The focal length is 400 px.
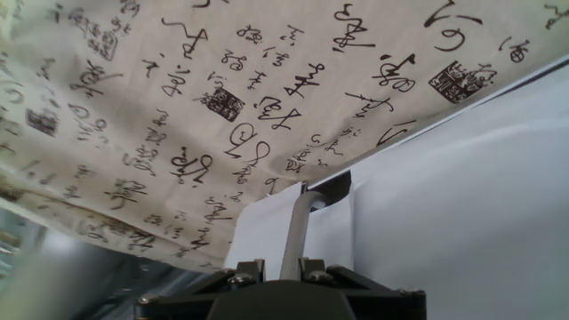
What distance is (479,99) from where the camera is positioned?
0.295 metres

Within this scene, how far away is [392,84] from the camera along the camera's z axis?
318 mm

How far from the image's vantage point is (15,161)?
0.436m

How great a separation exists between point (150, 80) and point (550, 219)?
32.1 centimetres

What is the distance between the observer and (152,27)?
1.083 feet

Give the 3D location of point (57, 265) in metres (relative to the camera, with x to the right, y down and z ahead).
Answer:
(-0.284, 0.135, 0.498)

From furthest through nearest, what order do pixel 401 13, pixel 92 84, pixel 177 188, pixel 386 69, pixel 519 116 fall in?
pixel 177 188 → pixel 92 84 → pixel 386 69 → pixel 401 13 → pixel 519 116

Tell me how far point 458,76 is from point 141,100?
0.278 m

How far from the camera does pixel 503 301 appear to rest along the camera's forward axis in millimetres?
197

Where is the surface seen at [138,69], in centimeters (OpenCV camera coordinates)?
(-13.3, -7.7, 36.0)

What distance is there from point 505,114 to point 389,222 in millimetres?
101

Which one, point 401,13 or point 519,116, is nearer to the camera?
point 519,116

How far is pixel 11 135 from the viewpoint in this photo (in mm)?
433

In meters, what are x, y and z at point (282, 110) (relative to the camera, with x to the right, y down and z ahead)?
(-0.005, -0.041, 0.364)

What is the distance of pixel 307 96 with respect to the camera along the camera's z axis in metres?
0.349

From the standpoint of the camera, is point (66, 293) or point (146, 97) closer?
point (146, 97)

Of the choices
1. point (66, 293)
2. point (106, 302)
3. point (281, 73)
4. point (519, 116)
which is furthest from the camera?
point (106, 302)

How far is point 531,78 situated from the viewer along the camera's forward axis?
0.262m

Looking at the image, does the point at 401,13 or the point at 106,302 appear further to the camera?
the point at 106,302

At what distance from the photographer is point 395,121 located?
34.9 cm

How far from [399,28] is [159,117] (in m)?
0.237

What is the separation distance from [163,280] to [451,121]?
1.593 feet

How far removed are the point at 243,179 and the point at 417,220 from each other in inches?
8.02
